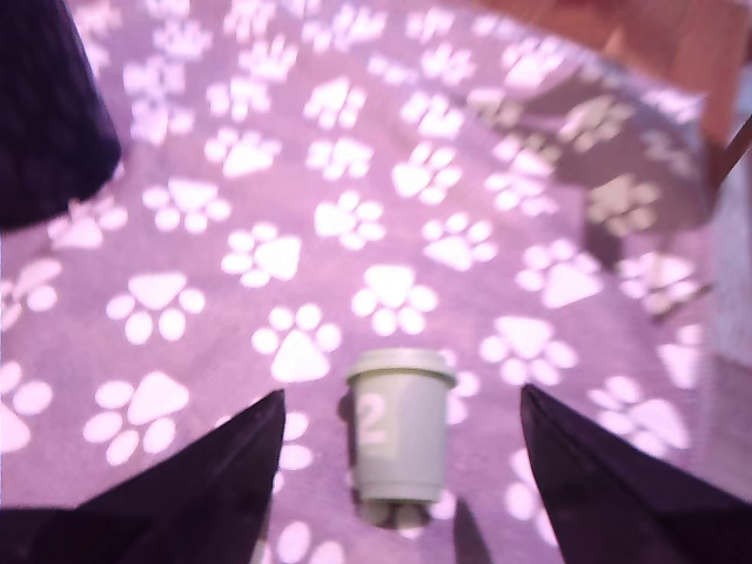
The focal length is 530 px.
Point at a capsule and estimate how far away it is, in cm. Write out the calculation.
Pixel: (400, 444)
Edge pixels: (396, 501), (403, 348)
Size in pixels = √((403 − 396)² + (501 − 348)²) = 153 px
Actual size ≈ 3.7 cm
Distance = focal length × actual size / size in pixels = 530 × 3.7 / 153 = 12.8 cm
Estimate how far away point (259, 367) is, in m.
0.161
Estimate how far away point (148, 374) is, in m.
0.156
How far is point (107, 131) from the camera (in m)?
0.185
